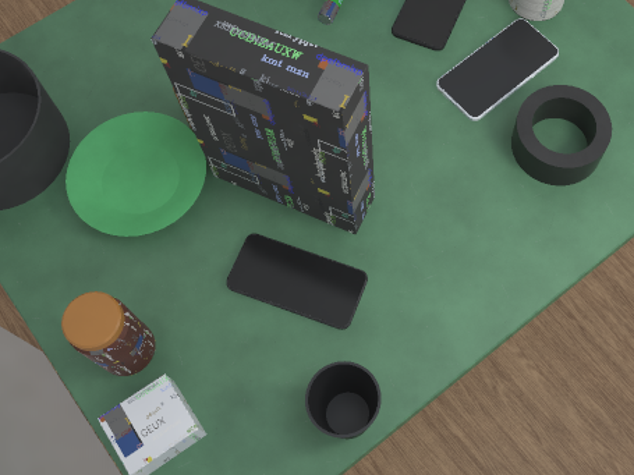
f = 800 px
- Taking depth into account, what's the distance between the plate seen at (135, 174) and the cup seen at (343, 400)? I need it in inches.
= 14.7
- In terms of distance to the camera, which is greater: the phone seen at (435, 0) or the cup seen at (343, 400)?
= phone
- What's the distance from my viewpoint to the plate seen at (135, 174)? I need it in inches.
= 39.1
